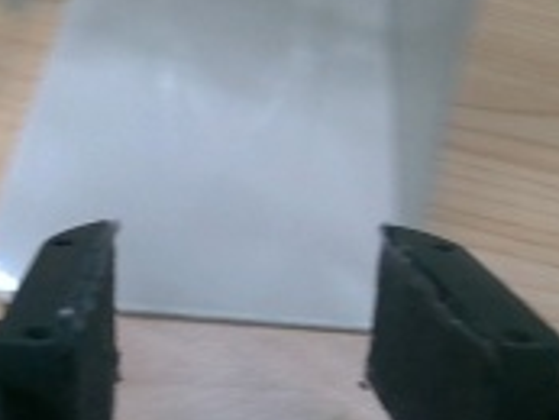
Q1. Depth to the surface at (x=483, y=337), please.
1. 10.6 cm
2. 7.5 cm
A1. 2. 7.5 cm

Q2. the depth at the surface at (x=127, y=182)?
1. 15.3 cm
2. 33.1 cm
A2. 1. 15.3 cm

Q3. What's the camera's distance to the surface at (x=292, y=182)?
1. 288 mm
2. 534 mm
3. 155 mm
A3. 3. 155 mm

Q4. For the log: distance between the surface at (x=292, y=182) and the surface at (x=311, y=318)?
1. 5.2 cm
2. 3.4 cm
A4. 2. 3.4 cm

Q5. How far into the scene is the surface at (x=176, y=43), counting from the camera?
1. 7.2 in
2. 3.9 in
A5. 1. 7.2 in

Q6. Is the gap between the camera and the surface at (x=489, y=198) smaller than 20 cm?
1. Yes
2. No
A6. 1. Yes

